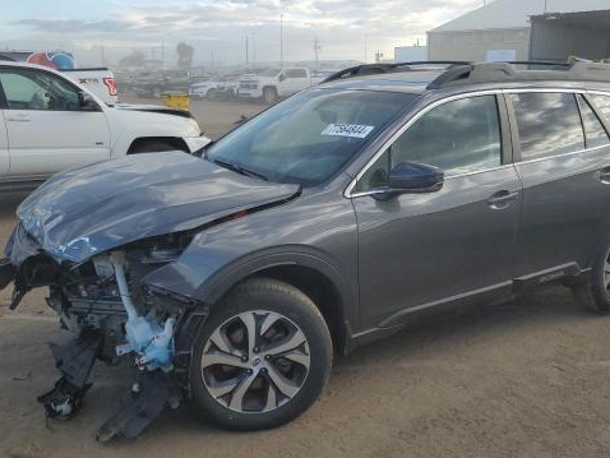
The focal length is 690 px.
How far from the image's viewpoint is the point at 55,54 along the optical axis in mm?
18716

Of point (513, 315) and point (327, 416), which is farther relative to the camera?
point (513, 315)

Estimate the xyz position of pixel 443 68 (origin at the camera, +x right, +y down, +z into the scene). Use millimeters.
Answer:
(1002, -1164, 4988)

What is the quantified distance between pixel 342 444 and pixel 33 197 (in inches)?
93.2

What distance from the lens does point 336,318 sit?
3.66 meters

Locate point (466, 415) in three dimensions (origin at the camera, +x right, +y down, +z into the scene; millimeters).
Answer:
(847, 978, 3606)

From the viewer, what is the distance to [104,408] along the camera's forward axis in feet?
11.9

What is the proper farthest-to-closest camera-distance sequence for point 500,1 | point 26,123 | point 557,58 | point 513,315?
point 500,1 → point 557,58 → point 26,123 → point 513,315

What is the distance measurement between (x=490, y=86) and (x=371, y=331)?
1.72 meters

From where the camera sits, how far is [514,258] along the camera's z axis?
4243 millimetres

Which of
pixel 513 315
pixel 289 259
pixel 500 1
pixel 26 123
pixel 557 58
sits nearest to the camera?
pixel 289 259

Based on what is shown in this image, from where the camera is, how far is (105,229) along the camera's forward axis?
10.8 feet

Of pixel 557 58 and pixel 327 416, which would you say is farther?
pixel 557 58

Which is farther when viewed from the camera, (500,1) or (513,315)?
(500,1)

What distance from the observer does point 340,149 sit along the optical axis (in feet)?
12.6

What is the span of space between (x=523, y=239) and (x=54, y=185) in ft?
9.48

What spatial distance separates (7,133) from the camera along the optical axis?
25.5 feet

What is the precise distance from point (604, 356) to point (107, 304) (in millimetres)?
3038

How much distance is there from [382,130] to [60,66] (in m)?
16.0

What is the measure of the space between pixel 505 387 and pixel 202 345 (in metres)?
1.81

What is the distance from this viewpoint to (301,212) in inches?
135

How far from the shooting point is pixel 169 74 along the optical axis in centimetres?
4919

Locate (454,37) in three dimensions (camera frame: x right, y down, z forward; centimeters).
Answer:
(961, -1227, 4419)
